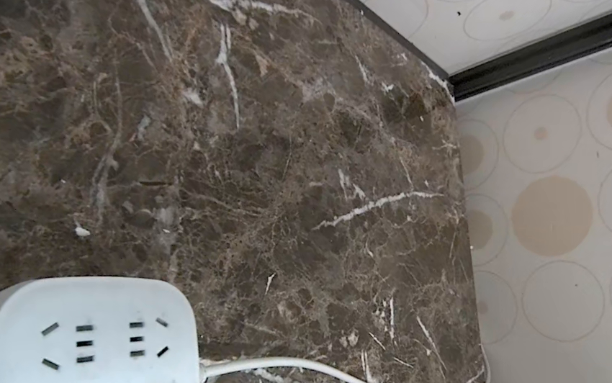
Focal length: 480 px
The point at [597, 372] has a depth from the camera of 597 millimetres.
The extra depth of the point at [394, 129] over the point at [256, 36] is 152 millimetres.
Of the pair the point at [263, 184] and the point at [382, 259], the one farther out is the point at [382, 259].
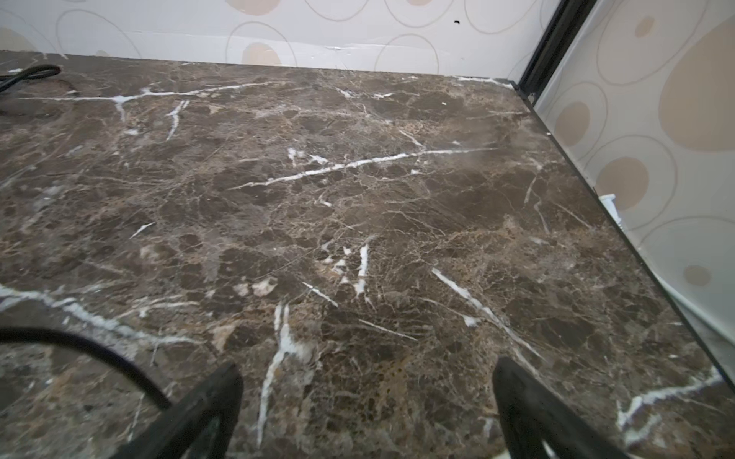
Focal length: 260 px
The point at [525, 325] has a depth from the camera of 177 millimetres.
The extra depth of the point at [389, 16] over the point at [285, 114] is 65 millimetres.
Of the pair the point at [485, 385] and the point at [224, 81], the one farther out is the point at [224, 81].
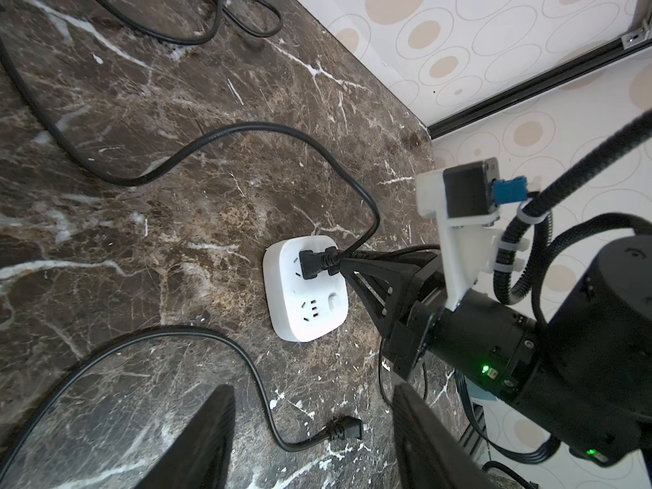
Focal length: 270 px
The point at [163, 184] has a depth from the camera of 212 millimetres.
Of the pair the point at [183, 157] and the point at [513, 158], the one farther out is the point at [513, 158].
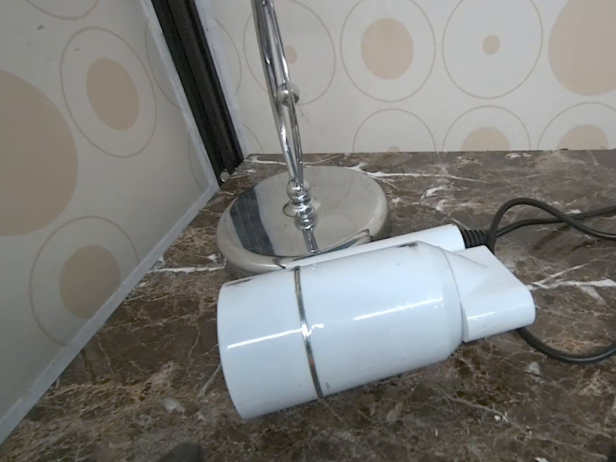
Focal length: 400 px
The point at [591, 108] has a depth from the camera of 389 millimetres.
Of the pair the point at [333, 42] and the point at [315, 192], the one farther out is the point at [333, 42].
